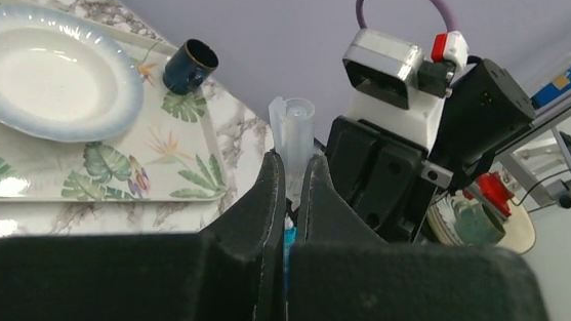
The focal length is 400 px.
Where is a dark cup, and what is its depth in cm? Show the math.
Pixel: (193, 64)
Endpoints: (169, 89), (208, 46)
Apparent span = √((208 − 169)² + (89 − 46)²) = 58 px
True span ≈ 9.7 cm
Distance = focal length × true span / apparent span = 400 × 9.7 / 58 = 66.9 cm
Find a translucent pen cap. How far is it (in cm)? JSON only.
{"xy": [290, 115], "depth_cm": 12.8}
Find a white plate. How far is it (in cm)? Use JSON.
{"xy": [63, 82], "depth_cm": 51.0}
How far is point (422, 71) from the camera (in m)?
0.218
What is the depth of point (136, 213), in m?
0.496
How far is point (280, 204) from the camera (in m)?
0.095
